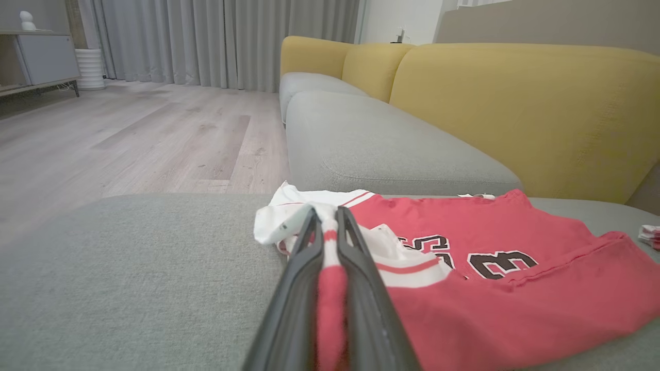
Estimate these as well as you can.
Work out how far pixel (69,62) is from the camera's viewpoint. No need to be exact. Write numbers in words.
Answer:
seventy-three inches
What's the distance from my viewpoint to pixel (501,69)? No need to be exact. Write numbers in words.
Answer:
thirty inches
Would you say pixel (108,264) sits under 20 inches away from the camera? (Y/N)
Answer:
Y
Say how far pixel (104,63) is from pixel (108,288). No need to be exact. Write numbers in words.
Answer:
one hundred fifty-two inches
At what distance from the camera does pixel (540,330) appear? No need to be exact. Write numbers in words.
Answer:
seven inches
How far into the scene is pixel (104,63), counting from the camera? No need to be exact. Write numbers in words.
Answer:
one hundred eight inches
